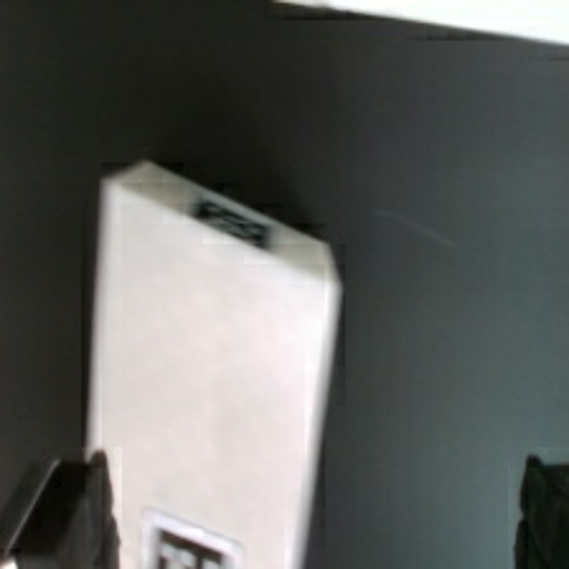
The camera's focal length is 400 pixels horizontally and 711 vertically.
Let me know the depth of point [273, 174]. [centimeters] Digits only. 13.0
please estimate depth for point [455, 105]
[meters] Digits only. 0.128
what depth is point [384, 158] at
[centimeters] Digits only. 13.0
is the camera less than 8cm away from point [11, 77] no
